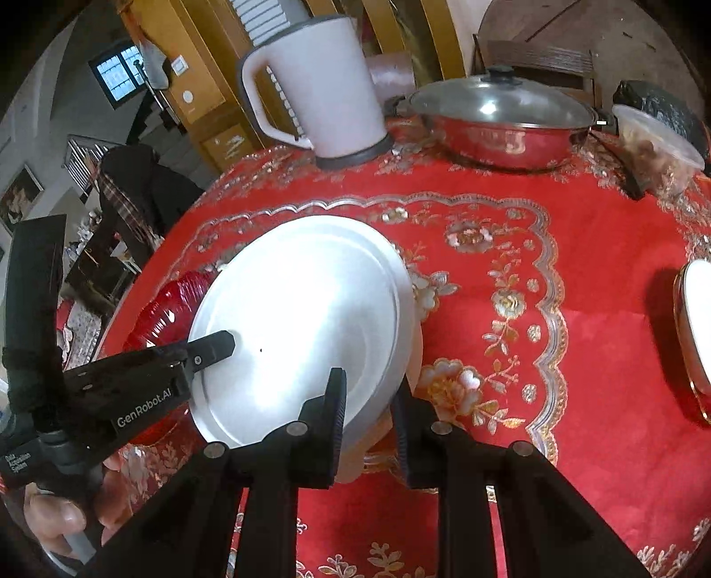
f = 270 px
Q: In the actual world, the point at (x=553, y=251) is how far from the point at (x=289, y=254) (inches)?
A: Close to 8.3in.
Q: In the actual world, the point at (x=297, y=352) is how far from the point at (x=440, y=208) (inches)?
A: Close to 7.6in.
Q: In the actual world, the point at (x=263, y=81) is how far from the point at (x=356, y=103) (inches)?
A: Close to 31.0in.
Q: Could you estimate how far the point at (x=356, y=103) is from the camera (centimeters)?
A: Depth: 29.8cm.
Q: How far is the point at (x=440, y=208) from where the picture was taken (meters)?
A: Approximately 0.257m.
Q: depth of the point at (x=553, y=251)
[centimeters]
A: About 19.0cm.
